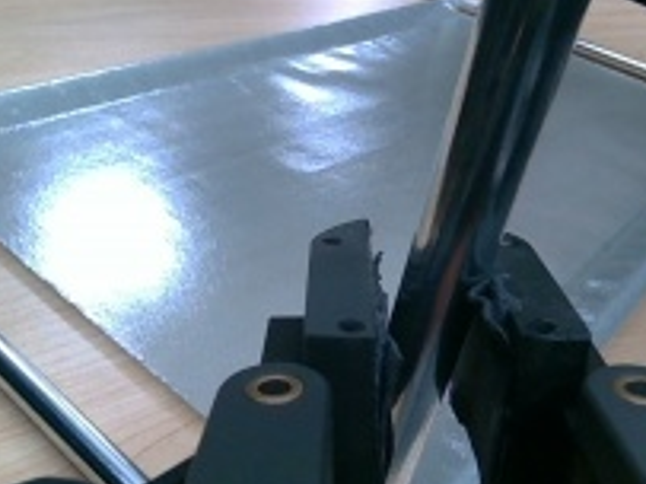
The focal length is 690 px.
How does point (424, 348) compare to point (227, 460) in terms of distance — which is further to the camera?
point (424, 348)

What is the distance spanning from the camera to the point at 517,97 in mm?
76

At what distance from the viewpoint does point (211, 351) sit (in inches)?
8.56

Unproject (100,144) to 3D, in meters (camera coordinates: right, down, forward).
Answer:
(-0.099, -0.043, 0.313)

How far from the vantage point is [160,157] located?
31.2cm

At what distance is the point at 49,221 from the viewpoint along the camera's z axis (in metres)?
0.260

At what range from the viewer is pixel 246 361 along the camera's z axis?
21.6 centimetres

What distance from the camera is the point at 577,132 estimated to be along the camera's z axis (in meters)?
0.402

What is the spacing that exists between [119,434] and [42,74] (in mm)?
241

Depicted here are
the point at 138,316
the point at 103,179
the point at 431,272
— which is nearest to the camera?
the point at 431,272

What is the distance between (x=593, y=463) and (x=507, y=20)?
0.047 m

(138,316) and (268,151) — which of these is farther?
(268,151)

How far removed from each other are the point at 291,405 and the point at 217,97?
32.0cm

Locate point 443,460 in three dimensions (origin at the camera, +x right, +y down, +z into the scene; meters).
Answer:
(0.034, 0.062, 0.192)

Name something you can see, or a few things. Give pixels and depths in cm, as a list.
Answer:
- upright chrome post (501, 100): 7.6 cm

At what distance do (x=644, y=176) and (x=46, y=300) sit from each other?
303mm

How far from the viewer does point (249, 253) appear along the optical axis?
0.262 m

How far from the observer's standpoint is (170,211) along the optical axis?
277mm
